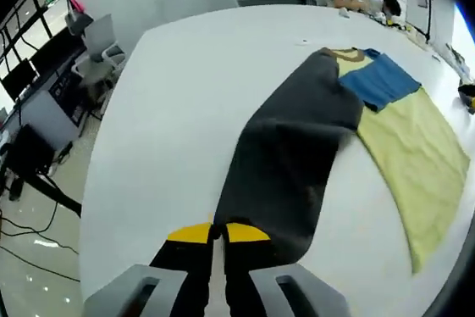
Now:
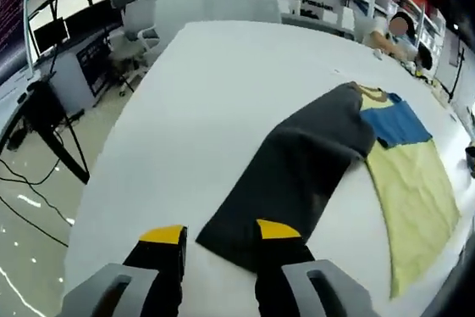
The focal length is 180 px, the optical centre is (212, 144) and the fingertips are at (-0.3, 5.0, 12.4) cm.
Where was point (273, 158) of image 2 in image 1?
[253, 156]
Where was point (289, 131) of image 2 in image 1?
[263, 124]
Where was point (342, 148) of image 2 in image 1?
[326, 128]
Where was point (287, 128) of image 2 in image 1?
[260, 121]
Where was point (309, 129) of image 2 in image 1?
[285, 116]
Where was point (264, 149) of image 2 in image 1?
[241, 150]
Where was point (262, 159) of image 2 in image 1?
[242, 161]
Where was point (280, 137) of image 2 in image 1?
[255, 133]
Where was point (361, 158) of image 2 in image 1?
[351, 132]
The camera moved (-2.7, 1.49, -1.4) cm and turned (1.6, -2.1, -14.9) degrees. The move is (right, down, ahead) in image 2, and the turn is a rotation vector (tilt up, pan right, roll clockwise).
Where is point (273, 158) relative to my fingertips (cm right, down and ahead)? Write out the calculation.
Match in image 1: (253, 156)
Lens distortion: too large to triangulate
Depth ≈ 19.5 cm
Right of the camera ≈ 6.9 cm
Down from the camera ≈ 1.6 cm
From the fingertips = (right, down, depth) - fingertips = (6.9, 1.6, 19.5) - (-0.3, 5.0, 12.4) = (7.2, -3.4, 7.1) cm
If I closed now, would that point be between the fingertips? no
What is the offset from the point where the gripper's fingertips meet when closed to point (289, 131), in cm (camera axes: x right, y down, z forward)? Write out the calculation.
Match in image 1: (263, 124)
Lens distortion: too large to triangulate
Depth ≈ 20.7 cm
Right of the camera ≈ 9.4 cm
Down from the camera ≈ -1.5 cm
From the fingertips = (right, down, depth) - fingertips = (9.4, -1.5, 20.7) - (-0.3, 5.0, 12.4) = (9.7, -6.5, 8.3) cm
If I closed now, would that point be between the fingertips? no
